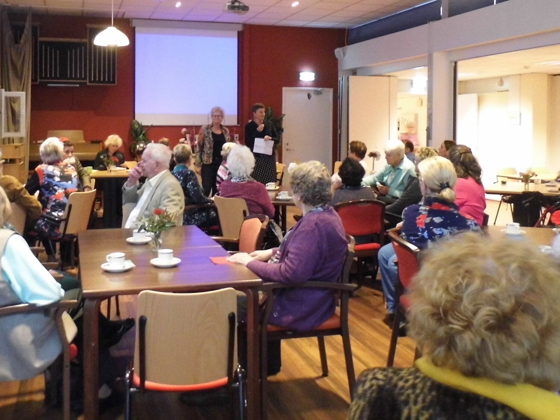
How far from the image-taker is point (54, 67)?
38.6ft

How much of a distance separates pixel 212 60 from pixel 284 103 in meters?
1.63

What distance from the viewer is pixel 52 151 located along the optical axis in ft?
20.5

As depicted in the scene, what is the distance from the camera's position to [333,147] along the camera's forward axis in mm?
13694

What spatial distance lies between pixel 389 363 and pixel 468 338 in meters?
2.99

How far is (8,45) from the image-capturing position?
36.5 ft

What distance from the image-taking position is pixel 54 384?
3.71 meters

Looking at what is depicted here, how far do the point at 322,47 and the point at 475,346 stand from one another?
12.7m

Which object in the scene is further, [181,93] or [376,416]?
[181,93]

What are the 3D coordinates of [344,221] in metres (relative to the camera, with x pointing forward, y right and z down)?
(5.82, 0.55, 0.10)

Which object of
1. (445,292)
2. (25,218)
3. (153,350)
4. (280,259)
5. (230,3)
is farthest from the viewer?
(230,3)

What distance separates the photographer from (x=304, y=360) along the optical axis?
4.47 meters

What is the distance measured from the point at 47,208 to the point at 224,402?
3.31m

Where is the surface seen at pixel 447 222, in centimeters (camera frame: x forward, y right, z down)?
(406, 101, 8)

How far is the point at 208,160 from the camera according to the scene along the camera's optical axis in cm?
881

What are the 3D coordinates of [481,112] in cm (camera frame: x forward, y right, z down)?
(1498, 449, -218)

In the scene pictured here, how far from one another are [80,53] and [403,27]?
18.3ft

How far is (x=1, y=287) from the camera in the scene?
299cm

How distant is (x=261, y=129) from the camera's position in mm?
9159

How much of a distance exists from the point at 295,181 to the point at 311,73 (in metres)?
10.1

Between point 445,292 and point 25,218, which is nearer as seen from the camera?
point 445,292

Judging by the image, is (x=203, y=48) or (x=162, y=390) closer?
(x=162, y=390)

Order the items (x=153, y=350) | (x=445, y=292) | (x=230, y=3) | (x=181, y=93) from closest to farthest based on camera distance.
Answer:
(x=445, y=292) < (x=153, y=350) < (x=230, y=3) < (x=181, y=93)
